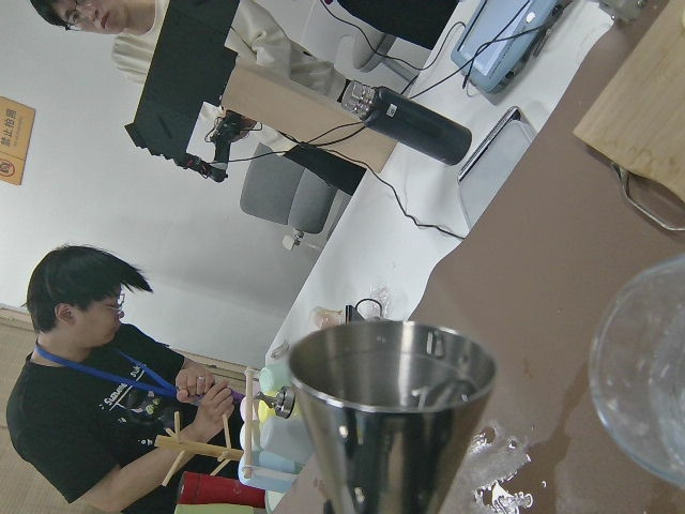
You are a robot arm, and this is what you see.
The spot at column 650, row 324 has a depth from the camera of 0.152 m.
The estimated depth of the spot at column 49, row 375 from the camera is 1.159 m.
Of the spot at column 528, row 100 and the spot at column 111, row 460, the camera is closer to the spot at column 528, row 100.
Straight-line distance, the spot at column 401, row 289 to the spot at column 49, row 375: 0.857 m.
